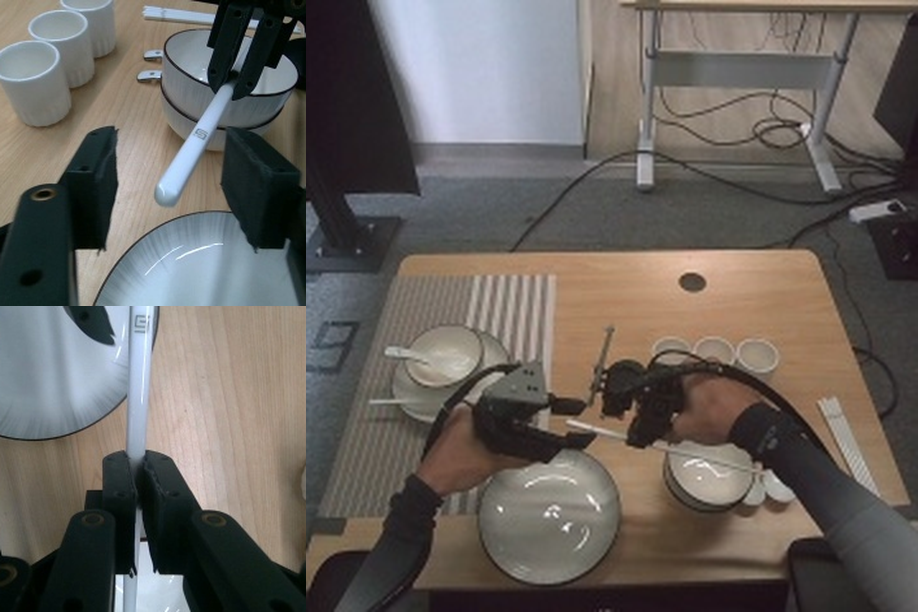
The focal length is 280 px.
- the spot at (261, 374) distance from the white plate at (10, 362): 206 mm.
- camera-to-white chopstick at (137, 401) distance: 91 mm.
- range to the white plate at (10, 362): 206 mm.
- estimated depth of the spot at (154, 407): 242 mm.
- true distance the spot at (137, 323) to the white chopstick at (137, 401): 23 mm.
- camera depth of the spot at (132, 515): 79 mm.
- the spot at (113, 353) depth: 213 mm.
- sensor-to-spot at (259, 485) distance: 267 mm.
